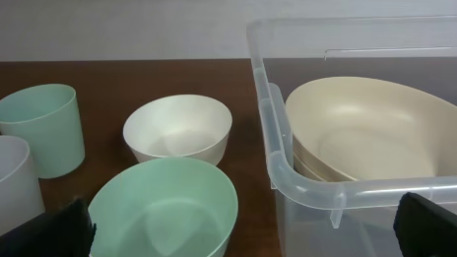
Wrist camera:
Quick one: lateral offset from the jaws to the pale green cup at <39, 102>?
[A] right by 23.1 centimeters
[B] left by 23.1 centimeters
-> [B]
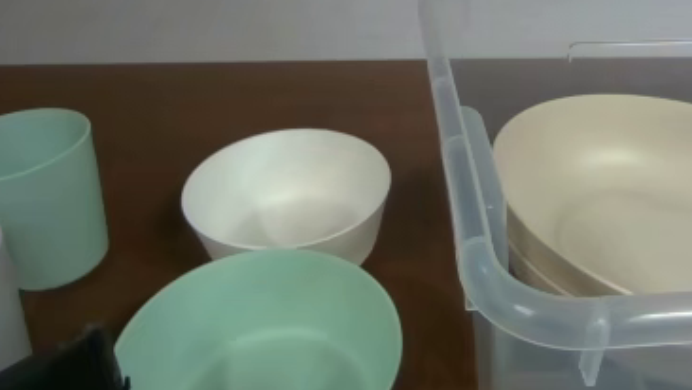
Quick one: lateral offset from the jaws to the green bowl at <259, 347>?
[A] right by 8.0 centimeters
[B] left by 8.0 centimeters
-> [B]
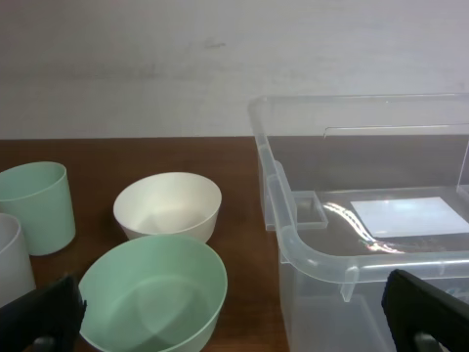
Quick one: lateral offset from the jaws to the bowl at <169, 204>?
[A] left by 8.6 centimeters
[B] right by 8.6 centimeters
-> [A]
